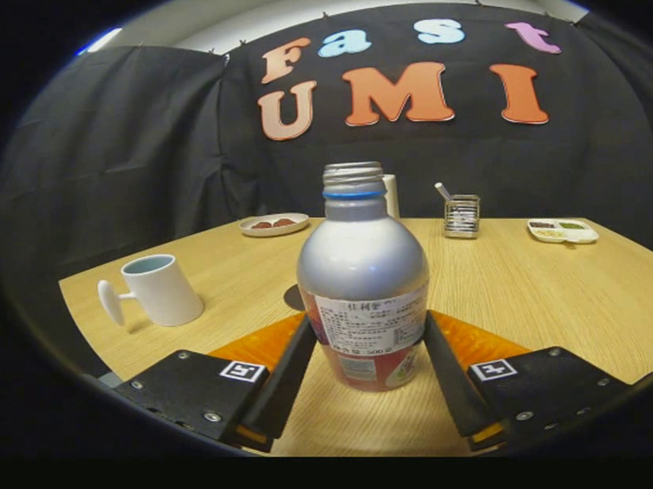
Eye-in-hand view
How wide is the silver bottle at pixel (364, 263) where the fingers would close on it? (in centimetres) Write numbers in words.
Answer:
Six centimetres
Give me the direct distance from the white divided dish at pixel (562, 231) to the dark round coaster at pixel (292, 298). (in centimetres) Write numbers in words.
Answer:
Fifty-six centimetres
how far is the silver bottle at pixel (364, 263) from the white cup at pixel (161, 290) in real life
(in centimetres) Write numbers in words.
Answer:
Twenty-six centimetres
